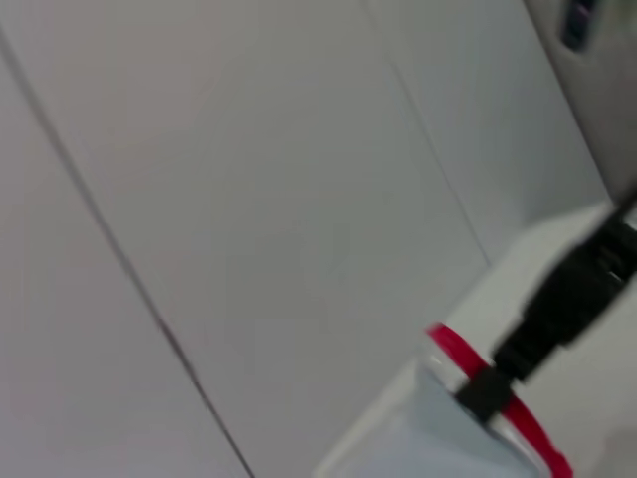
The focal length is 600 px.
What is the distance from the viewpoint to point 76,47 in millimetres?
391

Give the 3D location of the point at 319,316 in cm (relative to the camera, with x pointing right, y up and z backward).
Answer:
(0.7, -6.2, -50.6)

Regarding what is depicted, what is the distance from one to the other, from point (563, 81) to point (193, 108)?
1.775 feet

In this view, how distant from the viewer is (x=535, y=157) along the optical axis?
0.747 metres

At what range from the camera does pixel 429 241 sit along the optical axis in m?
0.605

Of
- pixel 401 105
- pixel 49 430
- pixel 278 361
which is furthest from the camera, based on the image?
pixel 401 105

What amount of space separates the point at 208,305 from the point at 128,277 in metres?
0.064

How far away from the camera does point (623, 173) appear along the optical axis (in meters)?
0.790

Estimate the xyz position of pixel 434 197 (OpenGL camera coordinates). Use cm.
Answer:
(12.5, 4.5, -61.7)

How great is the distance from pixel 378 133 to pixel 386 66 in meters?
0.070

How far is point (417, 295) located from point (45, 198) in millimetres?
348

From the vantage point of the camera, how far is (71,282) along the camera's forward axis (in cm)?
37.2

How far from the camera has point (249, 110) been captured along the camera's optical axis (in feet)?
1.574

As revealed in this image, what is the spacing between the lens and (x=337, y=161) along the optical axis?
1.765 ft

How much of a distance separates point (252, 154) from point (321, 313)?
143mm

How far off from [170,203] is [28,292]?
0.359ft

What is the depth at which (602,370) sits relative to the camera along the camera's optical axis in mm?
435

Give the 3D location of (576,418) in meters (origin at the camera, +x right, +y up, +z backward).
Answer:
(0.175, -0.117, -0.406)

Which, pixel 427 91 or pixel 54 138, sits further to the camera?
pixel 427 91

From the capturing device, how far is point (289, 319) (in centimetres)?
48.4

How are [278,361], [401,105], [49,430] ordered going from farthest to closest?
[401,105] → [278,361] → [49,430]

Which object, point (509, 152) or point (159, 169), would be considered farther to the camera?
point (509, 152)

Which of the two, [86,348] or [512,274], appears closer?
[86,348]
